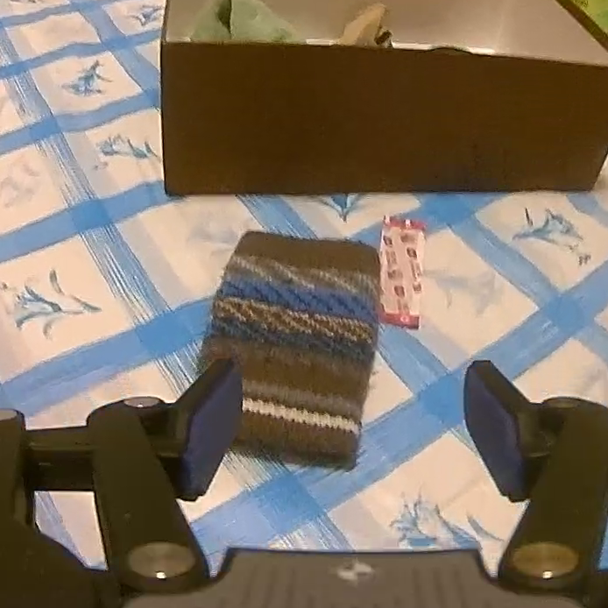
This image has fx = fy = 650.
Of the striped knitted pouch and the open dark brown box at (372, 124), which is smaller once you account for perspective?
The striped knitted pouch

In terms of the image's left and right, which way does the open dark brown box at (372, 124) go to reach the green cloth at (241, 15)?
Left

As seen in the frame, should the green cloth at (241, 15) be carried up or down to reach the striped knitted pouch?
Down

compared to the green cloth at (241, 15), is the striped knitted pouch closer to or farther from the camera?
Closer

